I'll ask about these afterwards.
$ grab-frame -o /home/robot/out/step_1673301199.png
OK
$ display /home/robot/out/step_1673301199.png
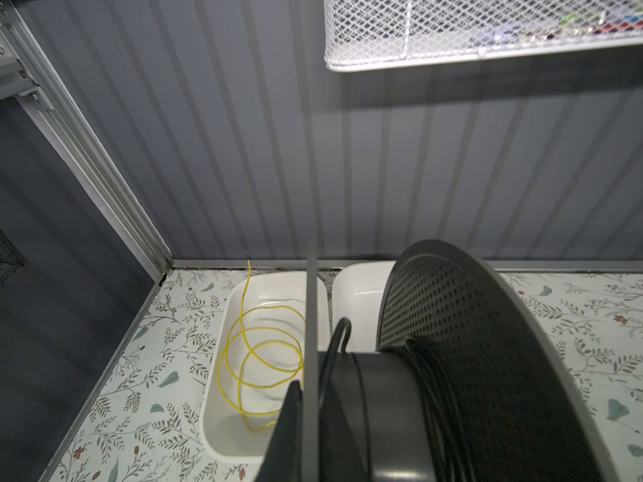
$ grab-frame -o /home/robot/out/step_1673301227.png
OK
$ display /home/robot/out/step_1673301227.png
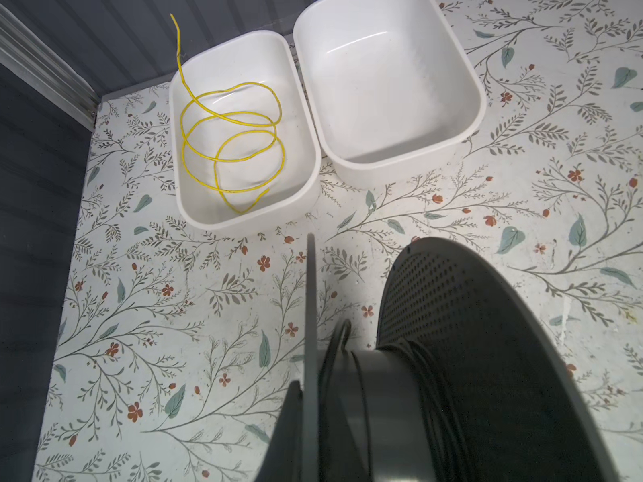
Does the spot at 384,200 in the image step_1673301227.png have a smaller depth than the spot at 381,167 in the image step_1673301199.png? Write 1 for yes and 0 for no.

1

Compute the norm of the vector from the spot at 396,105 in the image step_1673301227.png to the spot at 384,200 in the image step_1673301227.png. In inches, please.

4.9

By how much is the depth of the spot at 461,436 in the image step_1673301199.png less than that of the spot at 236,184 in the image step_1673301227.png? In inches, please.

9.7

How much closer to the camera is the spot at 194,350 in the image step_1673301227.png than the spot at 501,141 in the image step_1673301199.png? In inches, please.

3.8

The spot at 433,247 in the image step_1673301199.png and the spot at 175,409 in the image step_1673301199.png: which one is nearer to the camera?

spot at 433,247 in the image step_1673301199.png

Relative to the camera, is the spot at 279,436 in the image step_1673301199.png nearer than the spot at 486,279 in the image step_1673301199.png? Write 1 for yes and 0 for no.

1

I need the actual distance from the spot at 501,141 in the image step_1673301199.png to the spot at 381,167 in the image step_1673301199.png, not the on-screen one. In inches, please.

6.5

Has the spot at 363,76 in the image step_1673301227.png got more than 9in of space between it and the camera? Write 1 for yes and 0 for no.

1

